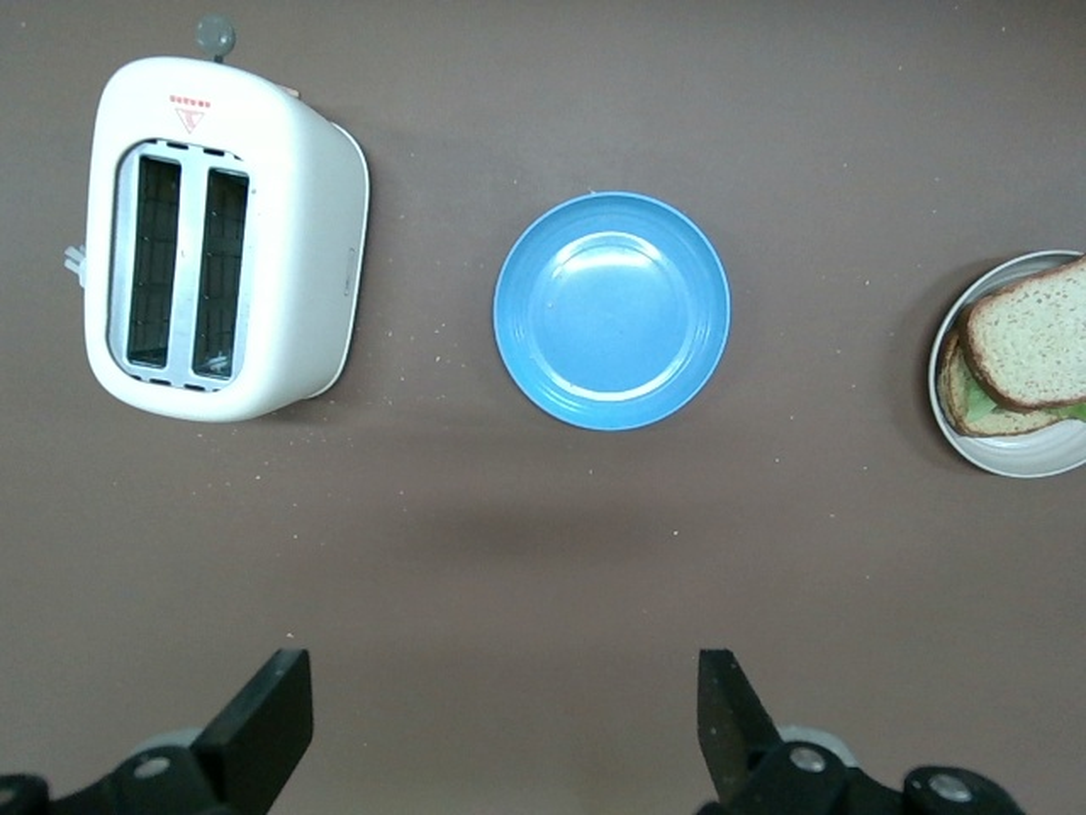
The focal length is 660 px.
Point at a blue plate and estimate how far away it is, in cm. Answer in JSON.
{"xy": [613, 304], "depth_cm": 56.7}
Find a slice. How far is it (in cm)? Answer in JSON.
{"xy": [1024, 335], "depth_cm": 52.3}
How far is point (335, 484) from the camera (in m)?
0.60
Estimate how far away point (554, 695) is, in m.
0.64
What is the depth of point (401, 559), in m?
0.62
